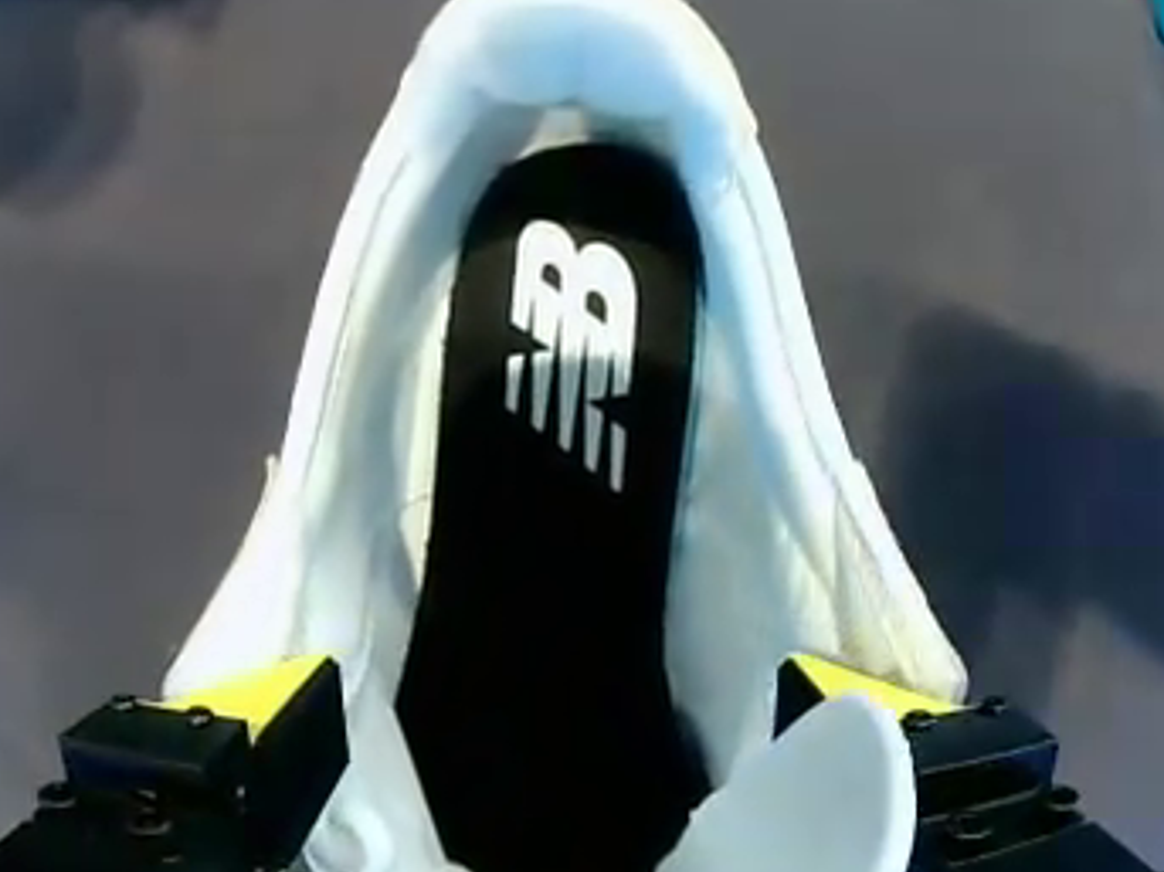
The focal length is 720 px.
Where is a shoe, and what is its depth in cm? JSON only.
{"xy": [565, 503], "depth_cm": 15.7}
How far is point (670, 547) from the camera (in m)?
0.16
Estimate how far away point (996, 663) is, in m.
0.21
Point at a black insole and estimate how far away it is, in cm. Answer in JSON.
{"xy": [571, 283], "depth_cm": 15.9}
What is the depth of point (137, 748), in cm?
6.5
